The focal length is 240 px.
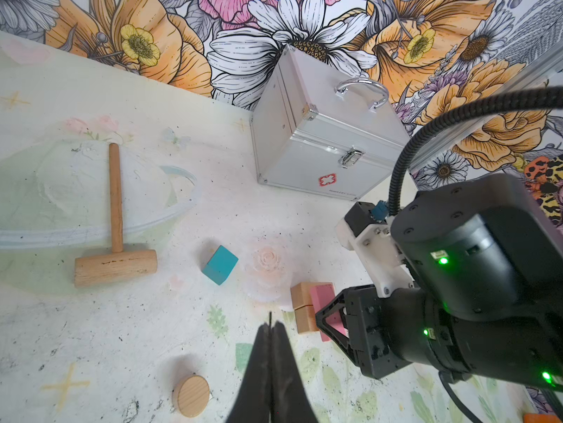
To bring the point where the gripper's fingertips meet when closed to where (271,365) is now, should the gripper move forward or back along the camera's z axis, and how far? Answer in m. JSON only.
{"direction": "back", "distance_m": 0.022}

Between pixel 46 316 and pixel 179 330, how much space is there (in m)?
0.121

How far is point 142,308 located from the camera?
257 mm

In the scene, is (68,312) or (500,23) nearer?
(68,312)

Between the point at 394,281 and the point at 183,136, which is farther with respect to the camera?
the point at 183,136

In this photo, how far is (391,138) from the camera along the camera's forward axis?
40.5 cm

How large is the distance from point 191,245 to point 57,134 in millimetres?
218

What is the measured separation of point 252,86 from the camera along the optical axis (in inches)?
19.31

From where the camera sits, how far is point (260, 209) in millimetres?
404

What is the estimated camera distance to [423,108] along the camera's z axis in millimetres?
651

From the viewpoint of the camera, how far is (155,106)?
393mm

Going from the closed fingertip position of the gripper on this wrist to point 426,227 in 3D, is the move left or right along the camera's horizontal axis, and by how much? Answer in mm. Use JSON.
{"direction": "right", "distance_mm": 90}

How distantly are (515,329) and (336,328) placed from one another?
0.624 ft

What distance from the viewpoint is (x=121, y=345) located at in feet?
0.769

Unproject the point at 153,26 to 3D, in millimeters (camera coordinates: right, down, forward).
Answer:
(-208, -279, 367)

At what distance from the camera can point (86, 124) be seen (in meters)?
0.319

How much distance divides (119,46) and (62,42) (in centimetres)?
8.2

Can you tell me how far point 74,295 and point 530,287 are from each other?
1.162 ft

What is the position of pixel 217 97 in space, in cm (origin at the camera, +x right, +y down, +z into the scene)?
(-13.8, -22.7, 49.2)

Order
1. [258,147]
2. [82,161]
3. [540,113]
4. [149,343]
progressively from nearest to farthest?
[149,343] < [82,161] < [258,147] < [540,113]

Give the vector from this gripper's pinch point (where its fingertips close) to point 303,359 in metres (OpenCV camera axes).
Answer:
(0.032, 0.134, 0.226)

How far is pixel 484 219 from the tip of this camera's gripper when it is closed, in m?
0.118

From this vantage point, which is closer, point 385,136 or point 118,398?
point 118,398

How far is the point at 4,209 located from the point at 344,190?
1.627 feet

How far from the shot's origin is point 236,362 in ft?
0.918

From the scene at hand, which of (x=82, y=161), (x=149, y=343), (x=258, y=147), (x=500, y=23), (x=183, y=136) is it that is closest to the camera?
(x=149, y=343)

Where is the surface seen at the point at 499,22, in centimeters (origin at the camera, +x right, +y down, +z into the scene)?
(44.4, -36.1, 49.1)
